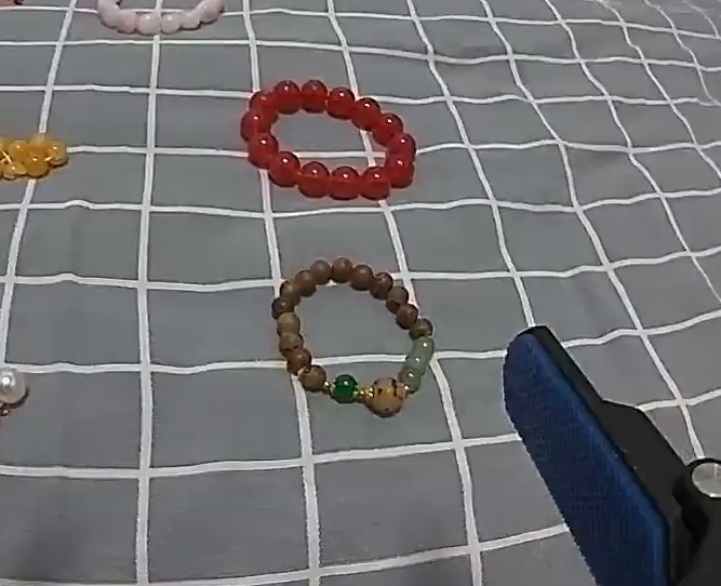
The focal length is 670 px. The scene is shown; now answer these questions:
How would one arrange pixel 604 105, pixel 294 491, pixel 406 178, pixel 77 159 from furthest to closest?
pixel 604 105 > pixel 406 178 > pixel 77 159 > pixel 294 491

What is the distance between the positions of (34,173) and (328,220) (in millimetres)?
123

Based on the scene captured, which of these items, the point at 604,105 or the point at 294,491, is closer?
the point at 294,491

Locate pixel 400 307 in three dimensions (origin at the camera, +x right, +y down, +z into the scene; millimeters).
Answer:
(15, 5, 242)

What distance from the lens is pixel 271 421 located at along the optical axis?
208 millimetres

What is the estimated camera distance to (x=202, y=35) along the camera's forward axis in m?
0.319

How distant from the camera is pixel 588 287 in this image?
0.271 metres

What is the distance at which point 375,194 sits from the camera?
0.917ft

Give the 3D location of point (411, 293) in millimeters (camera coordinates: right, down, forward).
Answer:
(19, 0, 252)

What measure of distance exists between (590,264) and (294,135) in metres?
0.144

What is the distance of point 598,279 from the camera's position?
0.274m

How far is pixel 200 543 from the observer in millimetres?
181

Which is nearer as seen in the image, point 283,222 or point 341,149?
point 283,222

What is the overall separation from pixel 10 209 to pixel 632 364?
252mm

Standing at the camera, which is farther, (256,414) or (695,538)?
(256,414)

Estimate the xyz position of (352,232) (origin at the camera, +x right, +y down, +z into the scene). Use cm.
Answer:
(-0.3, -2.4, 26.5)

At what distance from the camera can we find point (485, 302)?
25.7 cm

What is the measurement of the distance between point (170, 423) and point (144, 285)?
0.181 ft

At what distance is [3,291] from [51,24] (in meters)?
0.171

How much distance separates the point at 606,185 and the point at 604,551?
256mm

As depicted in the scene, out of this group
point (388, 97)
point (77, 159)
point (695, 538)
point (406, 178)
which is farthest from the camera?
point (388, 97)

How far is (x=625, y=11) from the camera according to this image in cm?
41.1

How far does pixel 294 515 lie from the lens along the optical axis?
0.192 m
